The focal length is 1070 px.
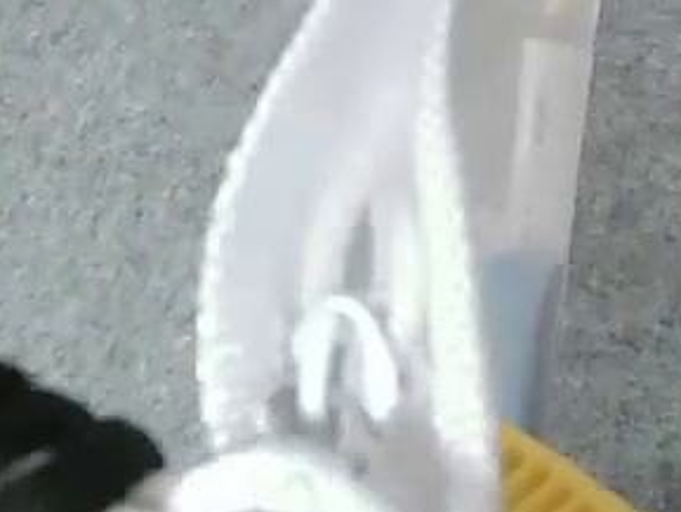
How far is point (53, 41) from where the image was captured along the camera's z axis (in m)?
0.556

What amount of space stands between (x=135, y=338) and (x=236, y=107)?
111 mm

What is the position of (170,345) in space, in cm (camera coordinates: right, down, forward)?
(-6.4, 3.4, 41.6)

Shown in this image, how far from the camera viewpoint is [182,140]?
1.559 feet

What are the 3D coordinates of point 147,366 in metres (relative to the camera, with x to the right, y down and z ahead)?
(-0.073, 0.042, 0.417)

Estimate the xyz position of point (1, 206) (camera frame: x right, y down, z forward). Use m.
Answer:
(-0.152, -0.022, 0.506)

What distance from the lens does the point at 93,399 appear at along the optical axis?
42.1cm

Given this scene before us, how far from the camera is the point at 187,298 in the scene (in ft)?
1.393

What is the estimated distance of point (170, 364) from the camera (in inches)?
16.22

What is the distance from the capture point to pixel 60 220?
19.05 inches

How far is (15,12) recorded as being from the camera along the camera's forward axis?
0.584 metres

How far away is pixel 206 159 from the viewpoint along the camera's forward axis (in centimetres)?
46.2

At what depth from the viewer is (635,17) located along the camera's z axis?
392 millimetres
